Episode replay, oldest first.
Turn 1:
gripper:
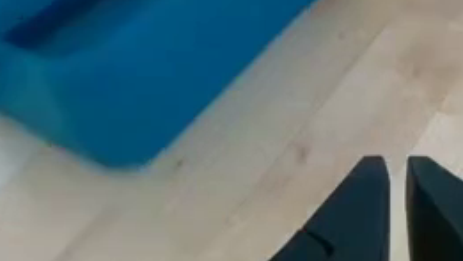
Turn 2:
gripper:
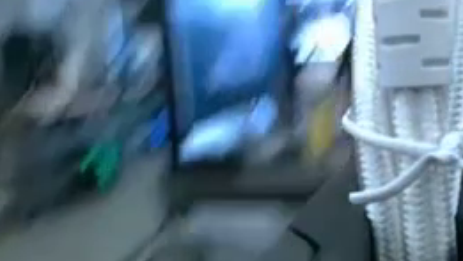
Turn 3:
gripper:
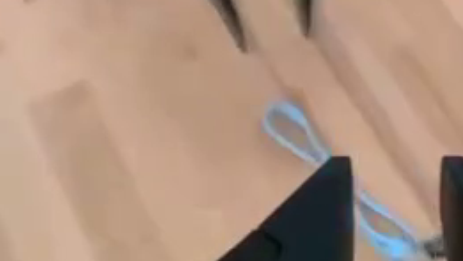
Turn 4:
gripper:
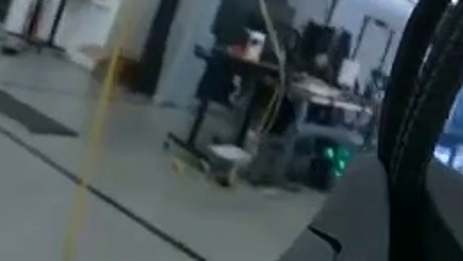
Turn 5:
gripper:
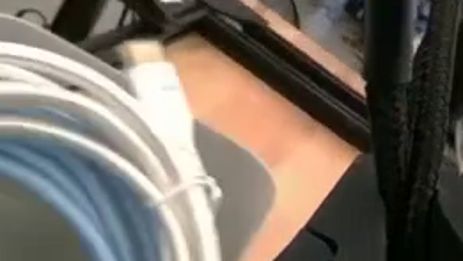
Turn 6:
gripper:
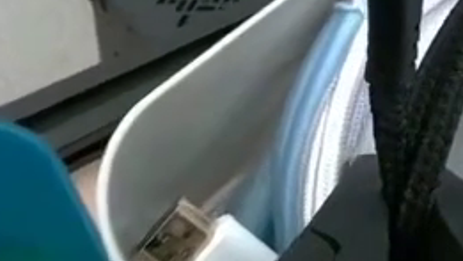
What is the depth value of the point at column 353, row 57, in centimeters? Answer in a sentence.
The point at column 353, row 57 sits about 12.7 centimetres away.
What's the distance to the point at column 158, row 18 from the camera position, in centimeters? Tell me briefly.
Roughly 52.3 centimetres.
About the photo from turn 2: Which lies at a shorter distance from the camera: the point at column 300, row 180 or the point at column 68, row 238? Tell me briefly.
Looks like the point at column 300, row 180.
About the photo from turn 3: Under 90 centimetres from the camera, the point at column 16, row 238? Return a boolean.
True
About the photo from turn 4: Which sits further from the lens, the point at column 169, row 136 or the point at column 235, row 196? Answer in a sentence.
The point at column 169, row 136 lies farther out.
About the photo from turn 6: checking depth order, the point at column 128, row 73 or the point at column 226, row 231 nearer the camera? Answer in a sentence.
The point at column 226, row 231 is closest.
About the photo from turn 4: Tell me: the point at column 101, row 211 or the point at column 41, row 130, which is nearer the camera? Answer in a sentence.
It looks like the point at column 101, row 211 is nearer.
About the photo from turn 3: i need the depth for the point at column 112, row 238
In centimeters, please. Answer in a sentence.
The camera is 45.5 centimetres from the point at column 112, row 238.
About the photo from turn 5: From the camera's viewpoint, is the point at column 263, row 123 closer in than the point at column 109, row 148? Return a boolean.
False
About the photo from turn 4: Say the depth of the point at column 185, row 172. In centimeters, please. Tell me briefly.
Around 462.9 centimetres.
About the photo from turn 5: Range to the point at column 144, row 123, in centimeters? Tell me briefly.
Roughly 20.0 centimetres.
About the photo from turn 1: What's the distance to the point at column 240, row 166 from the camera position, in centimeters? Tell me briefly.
Somewhere near 24.4 centimetres.
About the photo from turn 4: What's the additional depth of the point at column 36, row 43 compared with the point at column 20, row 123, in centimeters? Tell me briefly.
About 171.3 centimetres.
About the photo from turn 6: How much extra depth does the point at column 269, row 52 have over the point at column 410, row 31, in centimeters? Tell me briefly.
5.2 centimetres behind.
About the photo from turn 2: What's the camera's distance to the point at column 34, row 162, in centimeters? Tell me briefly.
About 480.5 centimetres from the camera.
